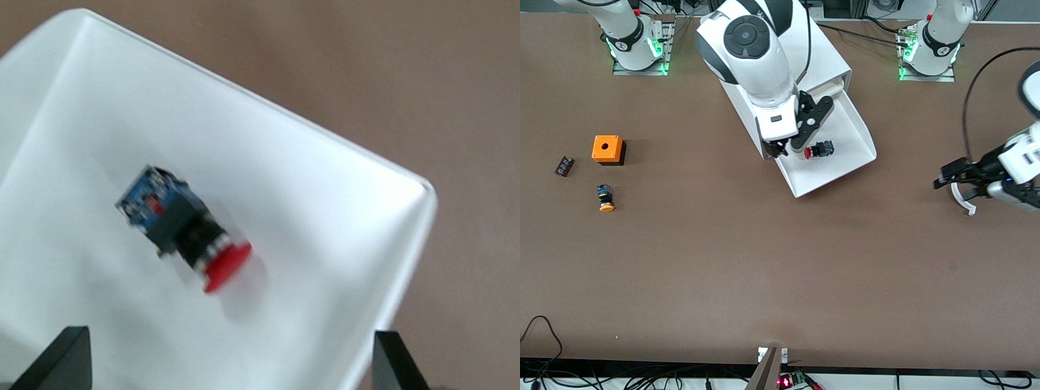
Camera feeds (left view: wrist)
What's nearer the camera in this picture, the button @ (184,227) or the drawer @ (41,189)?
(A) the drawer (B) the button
(B) the button
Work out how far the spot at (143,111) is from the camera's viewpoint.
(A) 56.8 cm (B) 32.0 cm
(B) 32.0 cm
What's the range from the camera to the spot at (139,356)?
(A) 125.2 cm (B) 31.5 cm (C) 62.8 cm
(B) 31.5 cm
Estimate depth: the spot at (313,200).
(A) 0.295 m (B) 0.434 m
(A) 0.295 m
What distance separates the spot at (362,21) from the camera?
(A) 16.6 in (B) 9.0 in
(A) 16.6 in
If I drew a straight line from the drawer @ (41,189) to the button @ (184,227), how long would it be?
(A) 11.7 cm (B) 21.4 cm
(A) 11.7 cm
